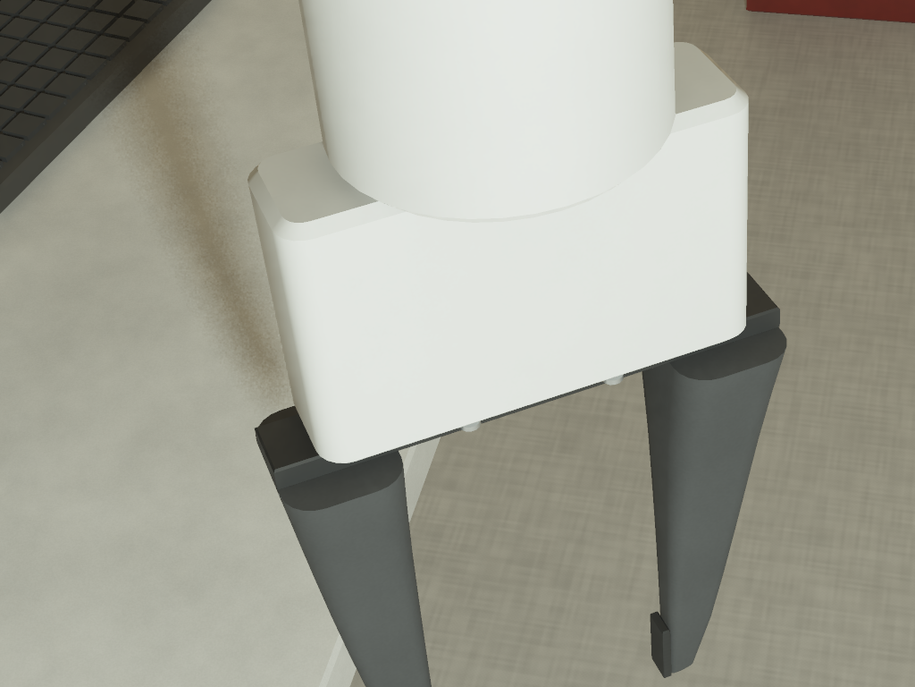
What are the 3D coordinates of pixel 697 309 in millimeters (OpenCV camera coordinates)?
(52, -7, 383)

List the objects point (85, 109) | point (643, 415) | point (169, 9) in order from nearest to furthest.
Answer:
1. point (85, 109)
2. point (169, 9)
3. point (643, 415)

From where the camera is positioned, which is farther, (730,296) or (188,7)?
(188,7)

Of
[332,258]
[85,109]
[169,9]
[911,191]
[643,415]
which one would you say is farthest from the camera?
[911,191]

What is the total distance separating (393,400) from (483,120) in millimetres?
77

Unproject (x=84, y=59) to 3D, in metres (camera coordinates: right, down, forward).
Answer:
(-0.200, -0.152, 0.946)

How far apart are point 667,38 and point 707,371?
9.4 cm

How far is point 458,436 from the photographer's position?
1.609m

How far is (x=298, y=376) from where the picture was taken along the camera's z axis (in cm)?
36.9

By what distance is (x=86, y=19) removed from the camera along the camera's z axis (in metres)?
0.976

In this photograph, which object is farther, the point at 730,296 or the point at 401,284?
the point at 730,296

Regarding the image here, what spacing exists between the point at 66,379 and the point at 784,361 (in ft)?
3.236

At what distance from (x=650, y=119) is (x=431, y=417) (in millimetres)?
83

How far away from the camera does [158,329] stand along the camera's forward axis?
2.647 ft

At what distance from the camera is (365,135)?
0.326 meters

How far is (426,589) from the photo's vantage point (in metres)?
1.481

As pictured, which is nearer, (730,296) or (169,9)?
(730,296)

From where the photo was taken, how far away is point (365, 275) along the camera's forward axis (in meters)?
0.346

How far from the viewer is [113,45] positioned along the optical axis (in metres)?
0.954

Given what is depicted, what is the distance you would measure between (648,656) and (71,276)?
723 millimetres

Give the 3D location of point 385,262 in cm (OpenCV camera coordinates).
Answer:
(-1.4, -1.6, 34.6)

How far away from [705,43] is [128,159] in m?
1.252

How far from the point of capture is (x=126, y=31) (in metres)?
0.963
